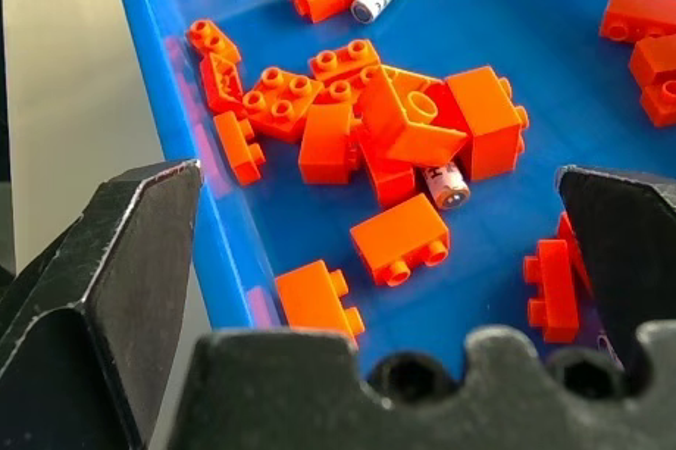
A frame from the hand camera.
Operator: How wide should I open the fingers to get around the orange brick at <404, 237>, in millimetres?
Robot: 21
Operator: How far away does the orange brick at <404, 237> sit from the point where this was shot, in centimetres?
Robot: 19.7
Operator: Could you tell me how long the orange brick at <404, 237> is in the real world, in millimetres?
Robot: 30
